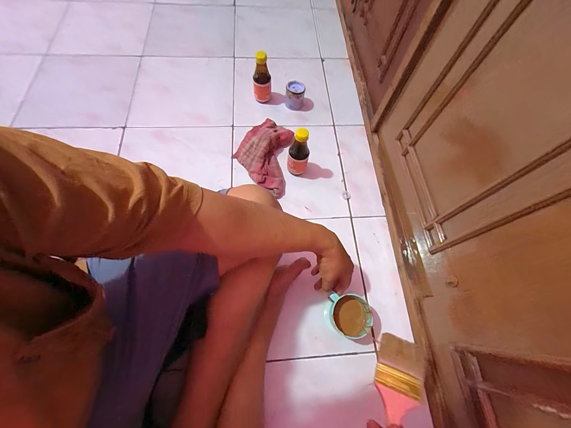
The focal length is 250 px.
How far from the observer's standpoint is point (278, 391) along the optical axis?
0.479 metres

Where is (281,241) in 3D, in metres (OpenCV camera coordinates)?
(-0.006, 0.041, 0.364)

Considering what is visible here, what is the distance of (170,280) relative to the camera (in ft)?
1.275

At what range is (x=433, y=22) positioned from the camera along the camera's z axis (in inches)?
18.12

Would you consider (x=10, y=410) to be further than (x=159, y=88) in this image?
No

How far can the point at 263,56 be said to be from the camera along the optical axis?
0.682 meters

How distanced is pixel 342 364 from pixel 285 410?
0.138m

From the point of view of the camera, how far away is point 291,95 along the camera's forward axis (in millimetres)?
757

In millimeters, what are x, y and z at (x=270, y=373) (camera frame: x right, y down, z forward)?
(-30, 315, 487)

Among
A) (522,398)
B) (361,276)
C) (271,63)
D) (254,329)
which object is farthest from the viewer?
(271,63)

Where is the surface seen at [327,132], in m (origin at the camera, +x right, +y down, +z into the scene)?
(0.127, -0.248, 0.746)

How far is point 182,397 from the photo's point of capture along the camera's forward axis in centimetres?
38.3

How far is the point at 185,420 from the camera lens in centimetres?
37.4

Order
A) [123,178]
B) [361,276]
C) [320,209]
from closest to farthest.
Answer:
[123,178] → [361,276] → [320,209]

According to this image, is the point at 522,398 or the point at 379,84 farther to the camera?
the point at 379,84

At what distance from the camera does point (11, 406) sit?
0.657ft

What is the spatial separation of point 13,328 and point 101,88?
1.227 metres

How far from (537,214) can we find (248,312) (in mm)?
566

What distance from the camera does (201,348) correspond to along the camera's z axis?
405 millimetres

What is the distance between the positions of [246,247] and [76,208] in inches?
7.48

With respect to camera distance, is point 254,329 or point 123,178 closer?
point 123,178

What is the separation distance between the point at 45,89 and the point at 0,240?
1.378 m

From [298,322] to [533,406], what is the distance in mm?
357
